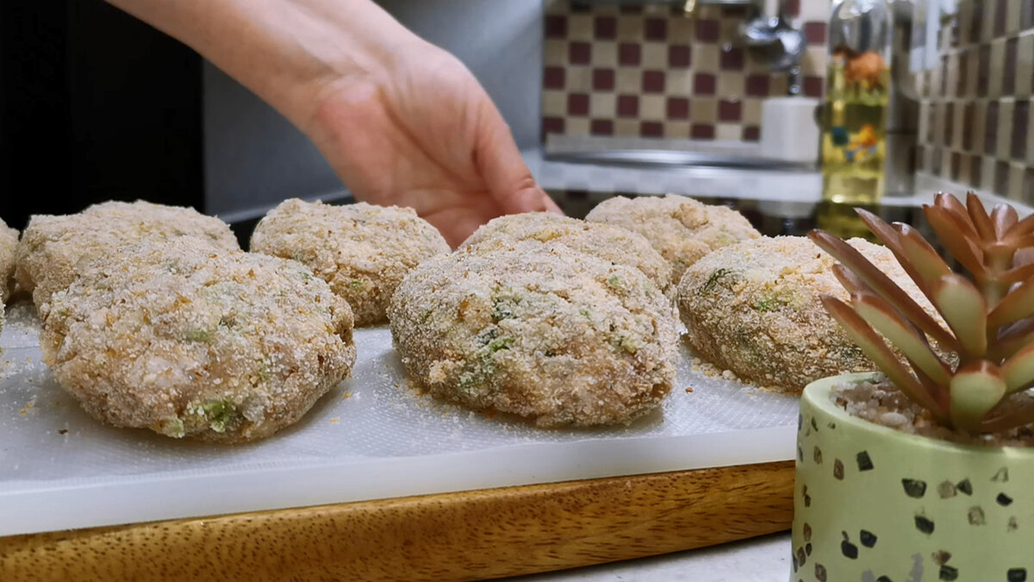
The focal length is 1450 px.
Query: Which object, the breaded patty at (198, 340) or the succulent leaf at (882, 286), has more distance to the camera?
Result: Looks like the breaded patty.
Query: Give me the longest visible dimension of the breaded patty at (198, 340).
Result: Maybe 3.0 in.
